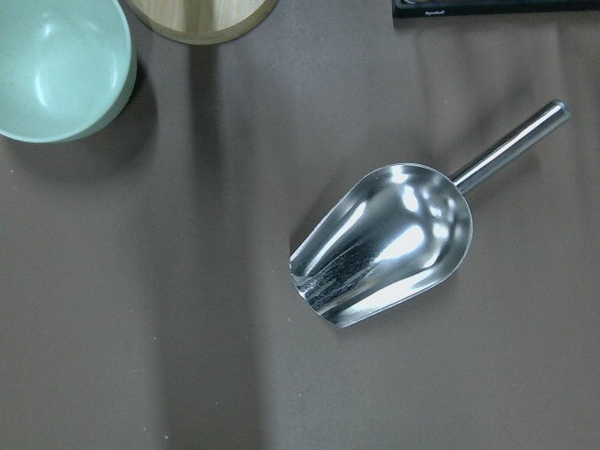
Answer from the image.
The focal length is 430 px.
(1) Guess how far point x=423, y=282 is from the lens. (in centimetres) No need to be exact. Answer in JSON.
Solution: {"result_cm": 33}
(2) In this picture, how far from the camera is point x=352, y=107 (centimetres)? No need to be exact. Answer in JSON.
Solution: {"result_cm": 37}
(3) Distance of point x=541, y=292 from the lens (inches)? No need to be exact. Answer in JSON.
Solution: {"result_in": 14}
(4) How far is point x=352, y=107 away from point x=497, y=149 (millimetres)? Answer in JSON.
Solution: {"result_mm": 119}
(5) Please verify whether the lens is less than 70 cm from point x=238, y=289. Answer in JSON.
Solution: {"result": true}
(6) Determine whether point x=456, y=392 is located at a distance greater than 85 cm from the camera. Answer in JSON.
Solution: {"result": false}
